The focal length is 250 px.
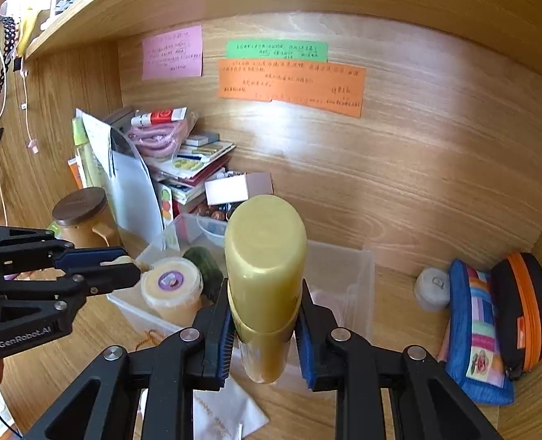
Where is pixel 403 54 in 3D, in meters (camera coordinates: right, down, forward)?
(0.151, -0.186, 0.211)

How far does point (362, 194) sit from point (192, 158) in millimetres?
238

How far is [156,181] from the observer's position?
328mm

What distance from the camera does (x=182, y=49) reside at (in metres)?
0.320

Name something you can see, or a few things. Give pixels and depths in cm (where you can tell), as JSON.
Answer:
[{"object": "orange zip", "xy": [524, 309]}, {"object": "rounded cap", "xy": [266, 272], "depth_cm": 6.6}, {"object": "blue patterned pouch", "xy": [475, 334]}, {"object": "white drawstring cloth pouch", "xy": [225, 420], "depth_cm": 16.5}]

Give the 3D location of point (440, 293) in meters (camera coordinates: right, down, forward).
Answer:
(0.235, 0.099, 0.284)

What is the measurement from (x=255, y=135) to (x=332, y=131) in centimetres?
11.5

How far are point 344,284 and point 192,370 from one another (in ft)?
0.894

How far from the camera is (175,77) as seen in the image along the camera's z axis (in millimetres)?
354

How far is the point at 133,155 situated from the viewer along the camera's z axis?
29.3 cm

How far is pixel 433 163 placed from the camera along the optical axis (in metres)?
0.261

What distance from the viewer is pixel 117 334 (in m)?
0.245

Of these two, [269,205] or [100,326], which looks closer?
[269,205]

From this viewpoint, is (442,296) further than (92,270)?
Yes

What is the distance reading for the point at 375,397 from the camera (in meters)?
0.049

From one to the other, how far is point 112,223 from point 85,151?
137mm

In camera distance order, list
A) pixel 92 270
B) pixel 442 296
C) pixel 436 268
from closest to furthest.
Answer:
pixel 92 270, pixel 442 296, pixel 436 268

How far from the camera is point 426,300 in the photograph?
0.289m
